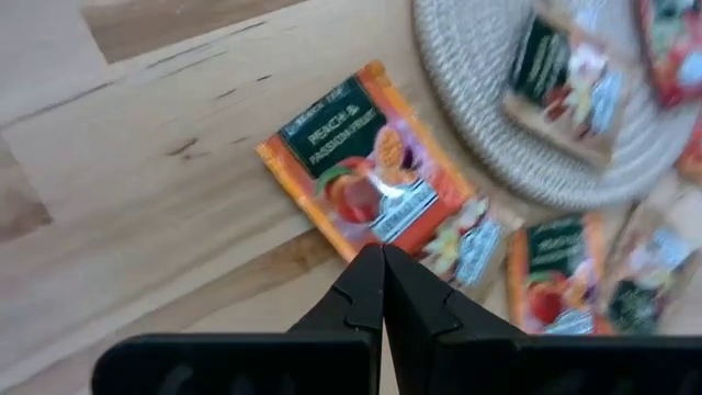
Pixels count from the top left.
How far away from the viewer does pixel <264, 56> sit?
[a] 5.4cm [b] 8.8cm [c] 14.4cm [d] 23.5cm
c
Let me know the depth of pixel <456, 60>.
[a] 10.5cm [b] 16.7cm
b
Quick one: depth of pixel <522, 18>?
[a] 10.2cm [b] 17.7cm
b
